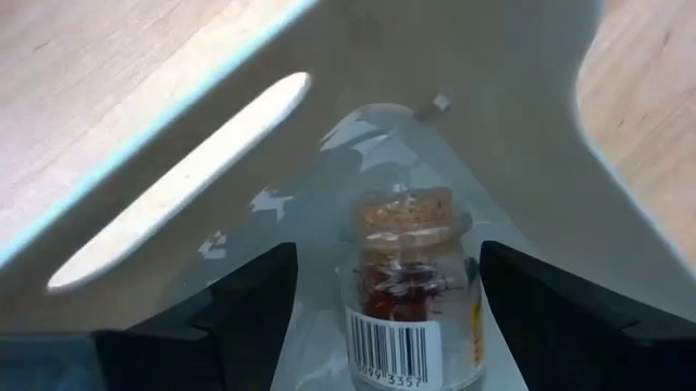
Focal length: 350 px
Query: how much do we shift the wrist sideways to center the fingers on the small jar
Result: right 6 mm
